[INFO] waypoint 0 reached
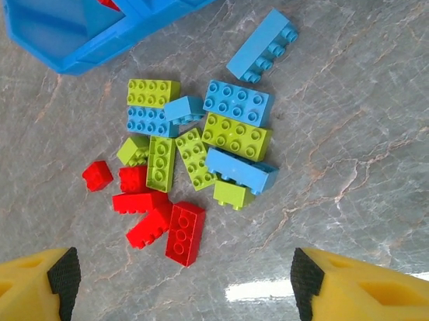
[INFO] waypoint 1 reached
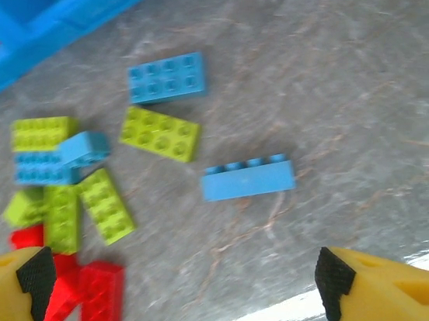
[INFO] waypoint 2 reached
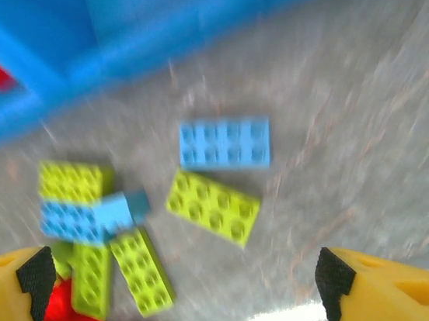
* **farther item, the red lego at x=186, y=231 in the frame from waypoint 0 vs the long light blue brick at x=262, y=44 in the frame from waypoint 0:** red lego
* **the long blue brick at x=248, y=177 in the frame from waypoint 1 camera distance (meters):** 0.211
